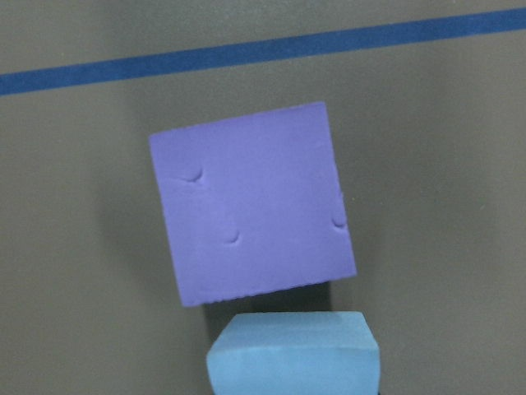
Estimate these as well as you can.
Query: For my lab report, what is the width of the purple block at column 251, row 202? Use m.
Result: 0.061
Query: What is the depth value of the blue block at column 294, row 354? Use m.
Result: 0.132
